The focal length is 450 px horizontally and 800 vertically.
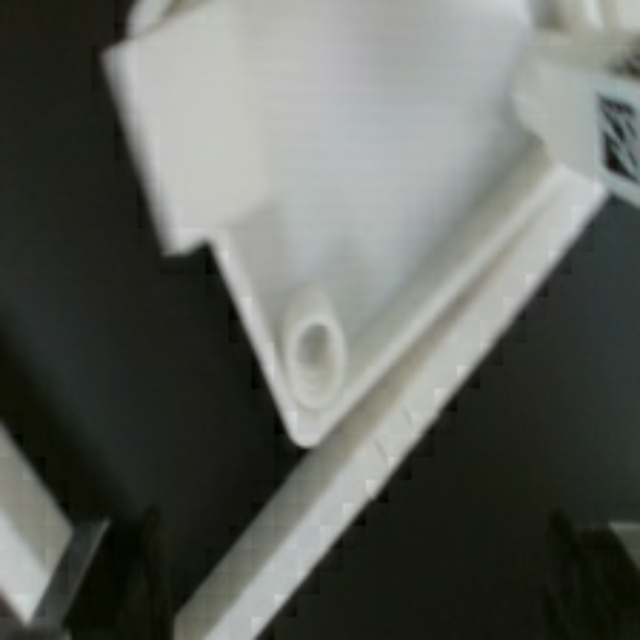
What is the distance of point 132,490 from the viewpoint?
0.891 ft

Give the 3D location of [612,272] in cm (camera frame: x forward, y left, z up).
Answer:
(31.5, -20.1, 1.6)

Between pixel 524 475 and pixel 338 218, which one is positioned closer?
pixel 338 218

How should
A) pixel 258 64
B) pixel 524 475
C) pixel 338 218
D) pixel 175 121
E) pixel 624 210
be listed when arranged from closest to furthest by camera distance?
pixel 175 121 → pixel 258 64 → pixel 338 218 → pixel 624 210 → pixel 524 475

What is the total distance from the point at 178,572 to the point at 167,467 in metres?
0.044

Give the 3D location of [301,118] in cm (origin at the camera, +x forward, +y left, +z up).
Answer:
(24.5, 1.3, 6.0)

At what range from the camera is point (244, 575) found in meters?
0.274

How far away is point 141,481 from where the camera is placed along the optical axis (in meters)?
0.271

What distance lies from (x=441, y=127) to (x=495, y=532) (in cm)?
18.3

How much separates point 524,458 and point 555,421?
2.7 cm

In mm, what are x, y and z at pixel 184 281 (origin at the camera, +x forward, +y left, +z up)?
(253, 79, 11)

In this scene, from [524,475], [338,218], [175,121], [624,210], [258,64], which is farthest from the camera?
[524,475]

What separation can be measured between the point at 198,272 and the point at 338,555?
147 mm

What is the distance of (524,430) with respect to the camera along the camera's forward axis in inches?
12.88

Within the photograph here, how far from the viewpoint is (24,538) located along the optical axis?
0.235 meters

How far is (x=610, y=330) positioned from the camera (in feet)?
1.067

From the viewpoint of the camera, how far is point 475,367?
30.7cm

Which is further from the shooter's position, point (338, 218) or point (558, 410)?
point (558, 410)

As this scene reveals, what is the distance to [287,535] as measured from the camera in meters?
0.268

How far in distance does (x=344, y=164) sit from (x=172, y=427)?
133 millimetres

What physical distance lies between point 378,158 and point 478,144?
0.063 metres

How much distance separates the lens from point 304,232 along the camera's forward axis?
0.259 metres

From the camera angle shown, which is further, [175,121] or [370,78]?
[370,78]
